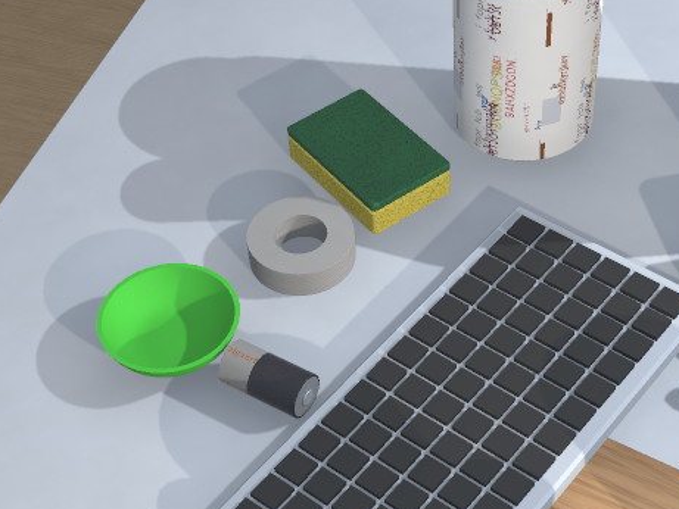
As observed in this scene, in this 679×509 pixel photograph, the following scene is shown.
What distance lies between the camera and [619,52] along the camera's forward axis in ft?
3.321

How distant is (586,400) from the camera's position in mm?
797

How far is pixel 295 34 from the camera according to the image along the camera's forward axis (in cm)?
104.5

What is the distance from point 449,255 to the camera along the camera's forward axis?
2.937 ft

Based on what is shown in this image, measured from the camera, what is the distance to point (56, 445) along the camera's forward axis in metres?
0.816

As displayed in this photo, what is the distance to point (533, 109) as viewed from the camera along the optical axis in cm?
90.7

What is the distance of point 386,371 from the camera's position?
815 millimetres

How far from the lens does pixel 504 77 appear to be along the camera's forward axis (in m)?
0.892

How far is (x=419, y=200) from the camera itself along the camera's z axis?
91.3cm
